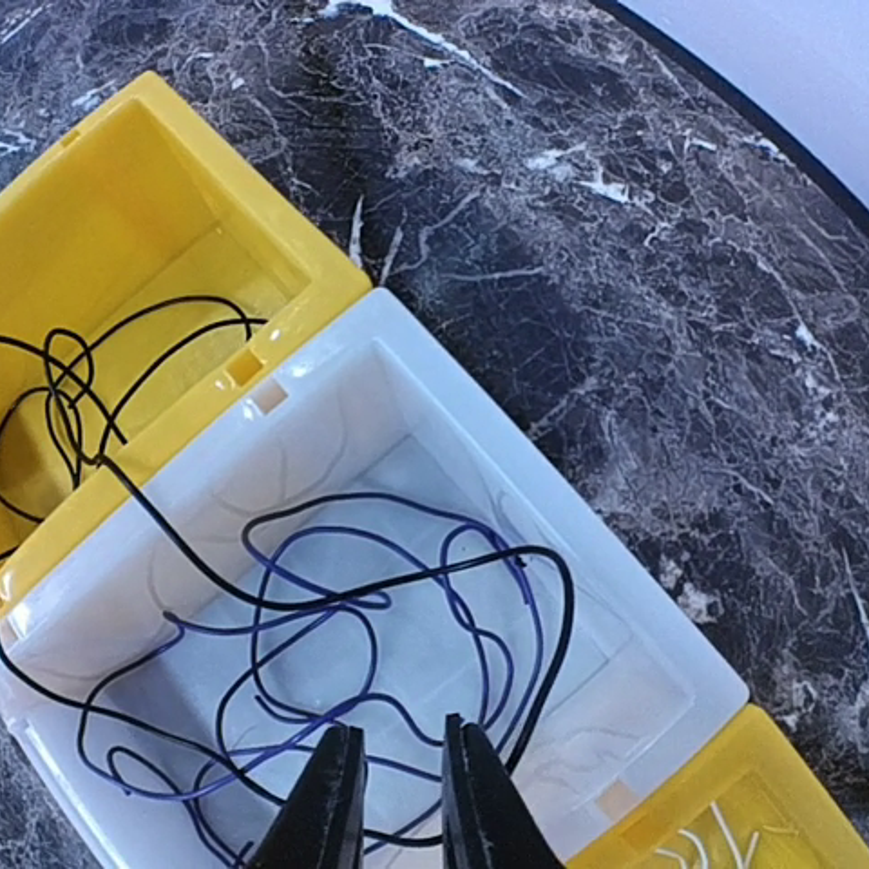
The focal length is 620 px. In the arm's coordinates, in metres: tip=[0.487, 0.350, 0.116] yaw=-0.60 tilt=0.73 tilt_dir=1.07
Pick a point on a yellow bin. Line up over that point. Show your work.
Yellow bin: pixel (138, 212)
Where the gripper would land: (432, 685)
Gap right in the image ≈ -0.101 m
Gap up in the image ≈ 0.157 m
Image right, in the arm's axes = (cos(yaw), sin(yaw)) = (cos(-0.60), sin(-0.60)) = (0.825, -0.565)
Image up, in the arm's axes = (-sin(yaw), cos(yaw)) = (0.565, 0.825)
Move = gap right × image right + gap up × image up = -0.101 × (0.825, -0.565) + 0.157 × (0.565, 0.825) = (0.005, 0.187) m
Goal = tip + move = (0.487, 0.350) + (0.005, 0.187) = (0.492, 0.537) m
Distance to move = √(0.005² + 0.187²) = 0.187 m
Lined up to begin with (within 0.02 m)? 0.187 ≥ 0.02, so no
